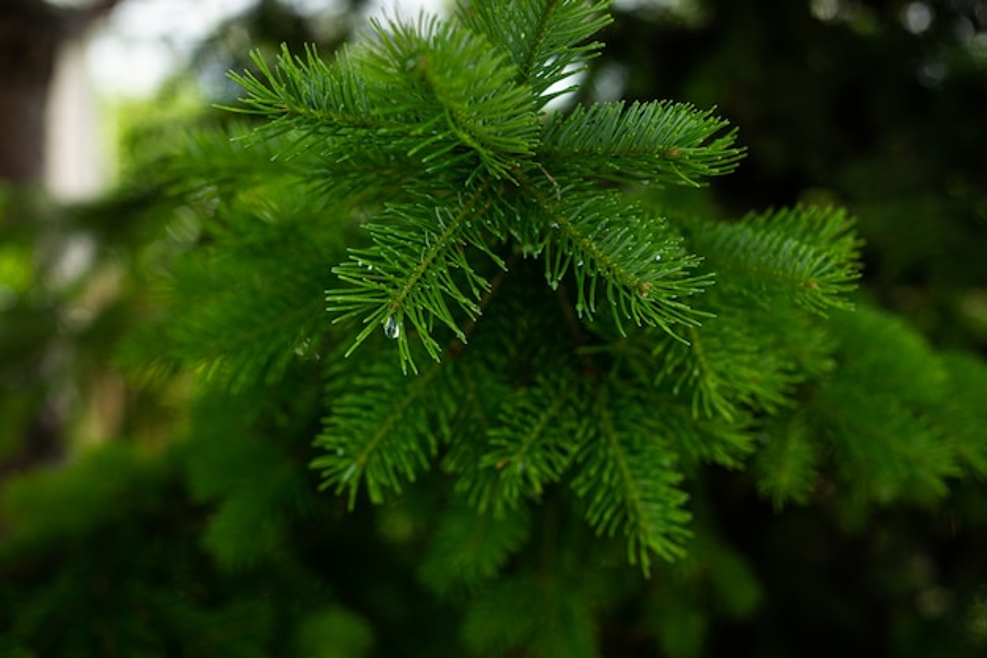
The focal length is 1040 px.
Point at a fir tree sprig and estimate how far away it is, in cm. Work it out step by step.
Position in the image: (639, 144)
Edge pixels: (543, 141), (741, 149)
Apparent span = √((741 − 543)² + (149 − 141)²) = 198 px
Physical span ≈ 9.0 cm
Distance from the camera = focal length × physical span ÷ apparent span = 1040 × 9.0 ÷ 198 = 47.3 cm
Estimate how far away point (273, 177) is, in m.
0.638
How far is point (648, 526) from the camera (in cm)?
50.8
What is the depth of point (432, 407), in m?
0.541
